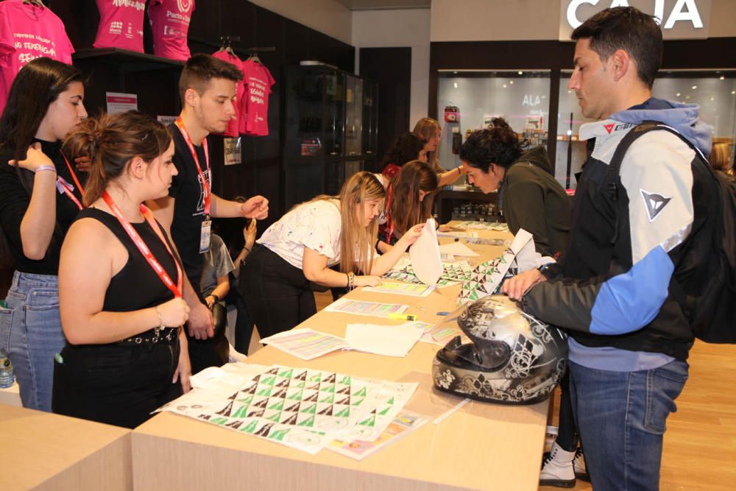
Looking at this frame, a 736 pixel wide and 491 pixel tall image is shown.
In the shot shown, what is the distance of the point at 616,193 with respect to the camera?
1.44 metres

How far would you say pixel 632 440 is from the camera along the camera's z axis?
4.92 ft

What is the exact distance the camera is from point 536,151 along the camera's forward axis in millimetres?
3109

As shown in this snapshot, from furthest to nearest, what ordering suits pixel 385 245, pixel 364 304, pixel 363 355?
pixel 385 245 → pixel 364 304 → pixel 363 355

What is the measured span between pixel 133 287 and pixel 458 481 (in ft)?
3.50

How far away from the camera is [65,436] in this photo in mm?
1469

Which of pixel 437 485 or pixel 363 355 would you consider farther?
pixel 363 355

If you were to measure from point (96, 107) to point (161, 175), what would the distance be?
2.05 meters

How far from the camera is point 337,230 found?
118 inches

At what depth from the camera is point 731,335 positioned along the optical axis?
1.47m

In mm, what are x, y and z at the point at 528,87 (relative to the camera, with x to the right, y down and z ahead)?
(1751, -1715, 6770)

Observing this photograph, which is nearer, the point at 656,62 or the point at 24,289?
the point at 656,62

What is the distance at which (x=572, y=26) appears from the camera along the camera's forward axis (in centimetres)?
616

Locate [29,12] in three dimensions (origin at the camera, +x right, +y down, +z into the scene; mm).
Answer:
(-1514, -1041, 2783)

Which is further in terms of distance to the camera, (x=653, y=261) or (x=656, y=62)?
(x=656, y=62)

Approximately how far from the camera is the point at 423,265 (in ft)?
9.99

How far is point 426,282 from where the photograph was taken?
3.06 metres

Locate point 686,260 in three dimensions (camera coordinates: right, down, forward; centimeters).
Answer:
(73, 4, 143)

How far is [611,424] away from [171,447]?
1.06m

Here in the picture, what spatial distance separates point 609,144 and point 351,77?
5827 mm

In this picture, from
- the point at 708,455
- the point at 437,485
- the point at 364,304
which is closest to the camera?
the point at 437,485

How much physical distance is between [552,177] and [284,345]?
1597 millimetres

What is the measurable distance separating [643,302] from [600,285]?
99 millimetres
